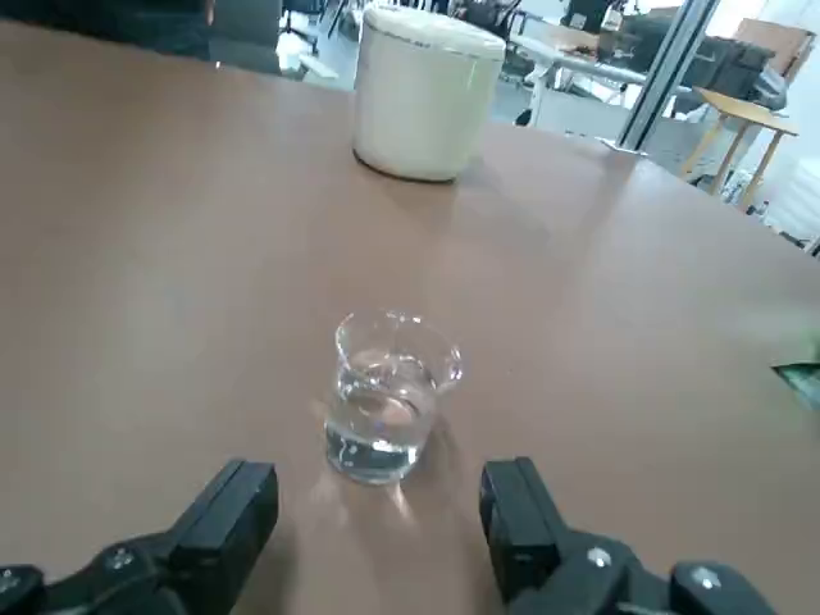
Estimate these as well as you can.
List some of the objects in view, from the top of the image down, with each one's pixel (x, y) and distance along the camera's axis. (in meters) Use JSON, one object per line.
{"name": "white desk", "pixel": [547, 58], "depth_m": 2.333}
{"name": "white cylindrical container", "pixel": [426, 81], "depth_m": 0.433}
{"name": "wooden stool", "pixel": [750, 114], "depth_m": 2.408}

